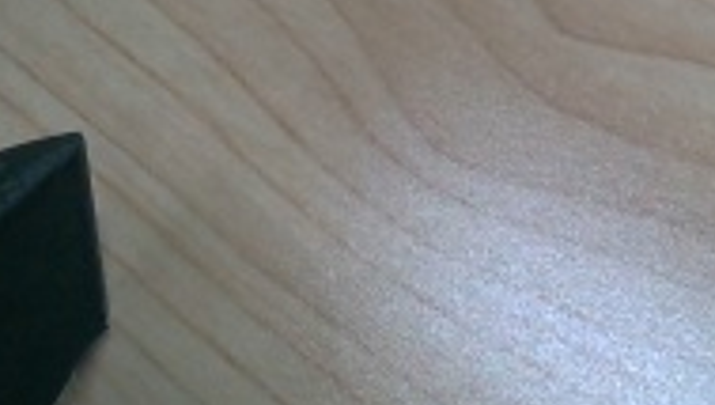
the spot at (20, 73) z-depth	0.121 m.
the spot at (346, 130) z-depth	0.114 m.
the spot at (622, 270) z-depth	0.107 m.
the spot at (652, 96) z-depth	0.114 m.
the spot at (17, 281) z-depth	0.076 m.
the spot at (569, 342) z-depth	0.106 m.
